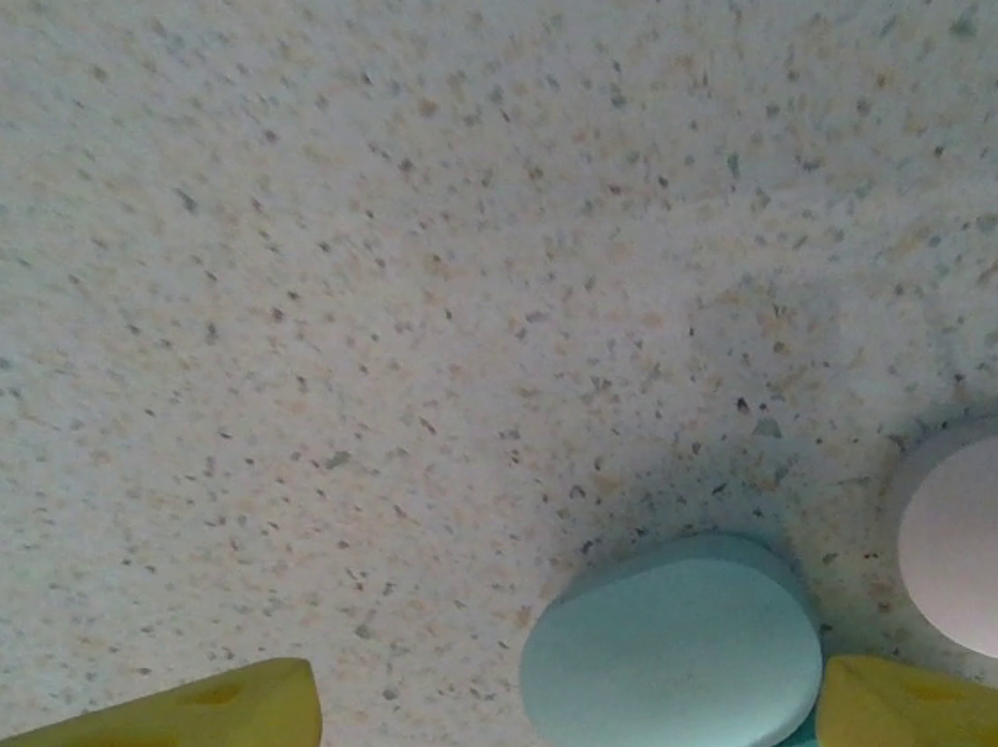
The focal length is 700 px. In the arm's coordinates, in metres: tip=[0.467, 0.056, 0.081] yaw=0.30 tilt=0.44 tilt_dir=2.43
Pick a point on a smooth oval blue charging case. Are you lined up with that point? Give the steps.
Smooth oval blue charging case: at (674, 665)
Where the gripper would land: (619, 596)
Offset right in the image: about 0.011 m
Offset up in the image: about -0.012 m
Image right, in the arm's axes = (cos(yaw), sin(yaw)) = (cos(0.30), sin(0.30)) = (0.955, 0.296)
Image up, in the arm's axes = (-sin(yaw), cos(yaw)) = (-0.296, 0.955)
Move = offset right * image right + offset up * image up = 0.011 * (0.955, 0.296) + (-0.012) * (-0.296, 0.955) = (0.014, -0.008) m
Goal = tip + move = (0.467, 0.056) + (0.014, -0.008) = (0.481, 0.048) m
Length of the move = sqrt(0.014^2 + (-0.008)^2) = 0.016 m
Lined up (within 0.02 m)? 0.016 < 0.02, so yes
